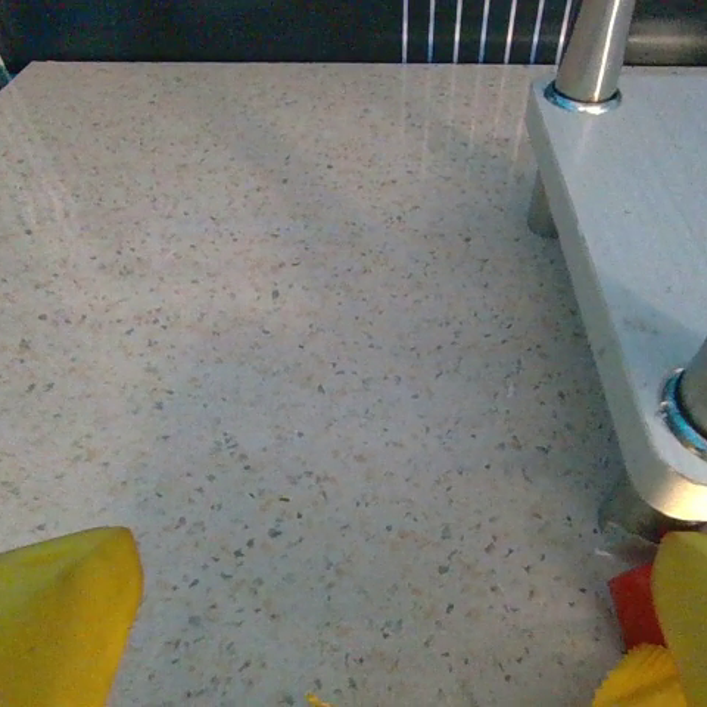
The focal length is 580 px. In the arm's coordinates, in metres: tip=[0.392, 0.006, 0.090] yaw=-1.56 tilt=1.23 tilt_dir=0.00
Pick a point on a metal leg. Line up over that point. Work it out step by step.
Metal leg: pixel (541, 224)
Going straight down, the gripper lands at: (388, 688)
Offset right in the image ~ 0.072 m
Offset up in the image ~ 0.196 m
Image right, in the arm's axes = (cos(yaw), sin(yaw)) = (cos(-1.56), sin(-1.56)) = (0.011, -1.000)
Image up, in the arm's axes = (-sin(yaw), cos(yaw)) = (1.000, 0.011)
Move = offset right * image right + offset up * image up = 0.072 * (0.011, -1.000) + 0.196 * (1.000, 0.011) = (0.197, -0.070) m
Target = tip + move = (0.392, 0.006) + (0.197, -0.070) = (0.589, -0.064) m
Distance to move = sqrt(0.197**2 + (-0.070)**2) = 0.209 m
Already lined up (within 0.02 m)? 0.209 >= 0.02, so no
